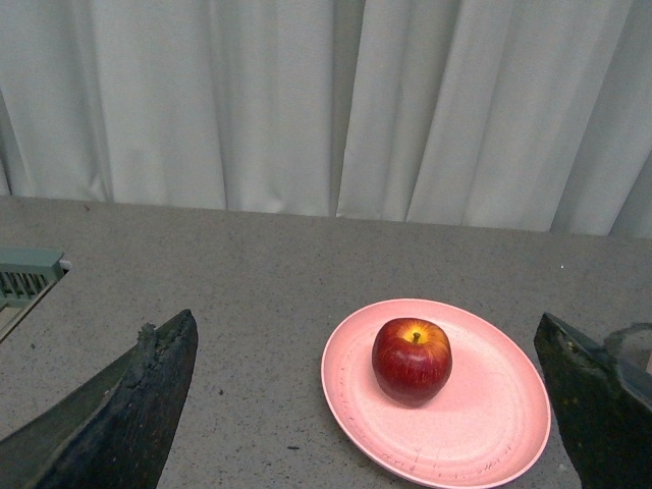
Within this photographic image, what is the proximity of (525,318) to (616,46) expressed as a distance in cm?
42.9

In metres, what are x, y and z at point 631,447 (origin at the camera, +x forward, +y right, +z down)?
(0.072, 0.054, 0.035)

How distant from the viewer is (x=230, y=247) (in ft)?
2.076

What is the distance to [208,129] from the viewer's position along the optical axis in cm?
65.2

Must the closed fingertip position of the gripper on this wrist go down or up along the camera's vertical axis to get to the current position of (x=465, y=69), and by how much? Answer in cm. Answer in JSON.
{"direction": "up", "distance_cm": 27.9}

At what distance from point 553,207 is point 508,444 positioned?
19.43 inches

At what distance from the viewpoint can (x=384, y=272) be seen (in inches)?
23.69

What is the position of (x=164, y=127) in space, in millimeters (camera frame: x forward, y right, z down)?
(652, -259, -199)

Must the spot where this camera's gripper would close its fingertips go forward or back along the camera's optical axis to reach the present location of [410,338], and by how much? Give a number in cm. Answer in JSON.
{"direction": "forward", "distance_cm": 28.7}

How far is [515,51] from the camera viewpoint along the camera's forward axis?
1.918 feet

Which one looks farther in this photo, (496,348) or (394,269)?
(394,269)

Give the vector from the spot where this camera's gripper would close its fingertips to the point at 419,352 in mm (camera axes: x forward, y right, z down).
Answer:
(272, 76, 75)

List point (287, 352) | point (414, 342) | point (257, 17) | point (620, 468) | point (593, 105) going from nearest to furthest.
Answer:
point (620, 468) → point (414, 342) → point (287, 352) → point (257, 17) → point (593, 105)

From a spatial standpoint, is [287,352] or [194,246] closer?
[287,352]

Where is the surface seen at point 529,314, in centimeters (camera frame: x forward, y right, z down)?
(54.6, 27.5, 8.5)

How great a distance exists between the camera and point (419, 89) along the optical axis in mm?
616

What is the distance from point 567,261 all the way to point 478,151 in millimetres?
235

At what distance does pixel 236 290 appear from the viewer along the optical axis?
54.7 centimetres

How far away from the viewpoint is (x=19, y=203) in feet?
2.315

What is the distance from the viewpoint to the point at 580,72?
0.590 meters

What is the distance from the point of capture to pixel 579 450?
3.32 inches

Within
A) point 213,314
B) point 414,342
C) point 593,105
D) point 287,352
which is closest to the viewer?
point 414,342

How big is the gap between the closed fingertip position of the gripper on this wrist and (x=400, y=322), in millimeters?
319

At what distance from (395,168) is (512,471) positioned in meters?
0.478

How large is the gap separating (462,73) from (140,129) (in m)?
0.507

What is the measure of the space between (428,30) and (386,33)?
0.063m
